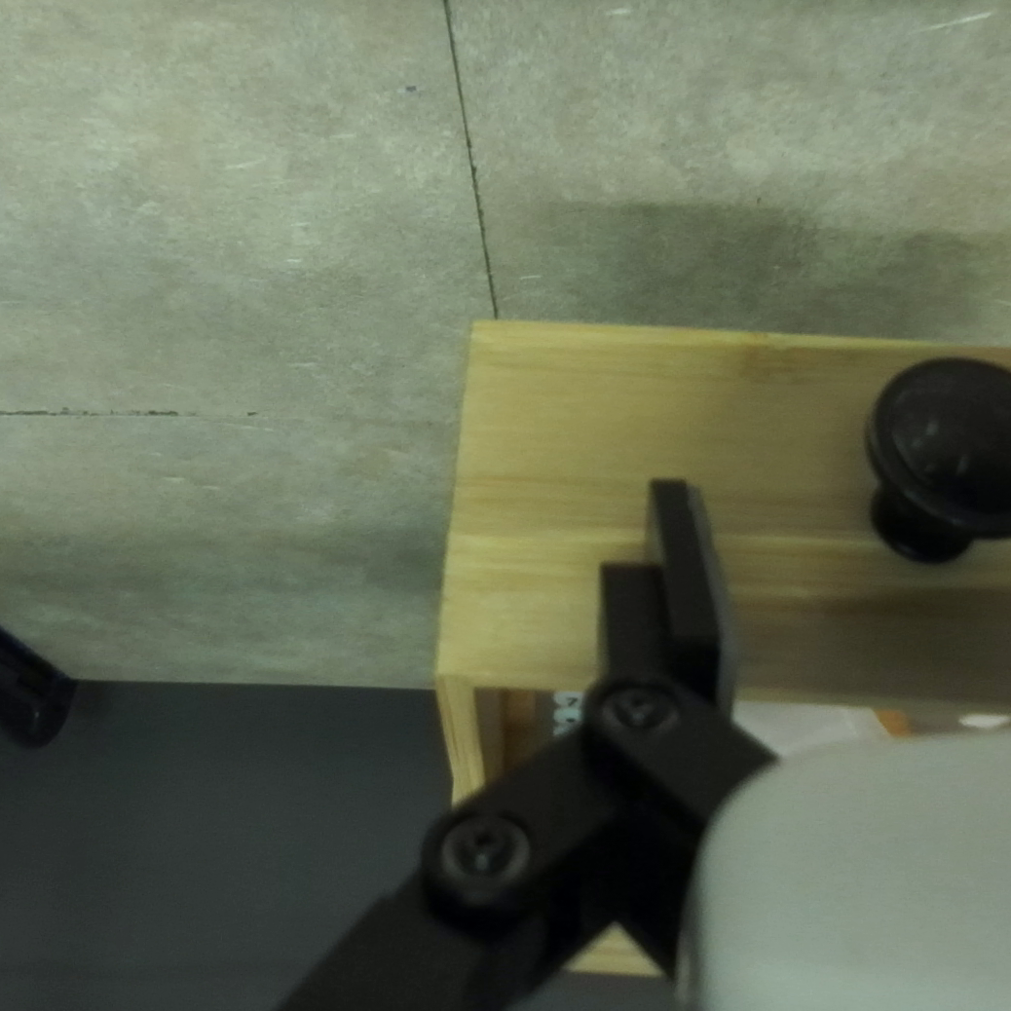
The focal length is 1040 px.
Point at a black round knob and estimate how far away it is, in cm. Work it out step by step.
Location: (973, 454)
Endpoints: (931, 361), (994, 538)
Size in pixels = √((994 - 931)² + (538 - 361)²) = 188 px
True size ≈ 3.0 cm
Distance = focal length × true size / size in pixels = 1040 × 3.0 / 188 = 16.6 cm
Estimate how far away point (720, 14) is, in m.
0.228
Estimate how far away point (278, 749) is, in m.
0.654
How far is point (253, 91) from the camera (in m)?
0.251
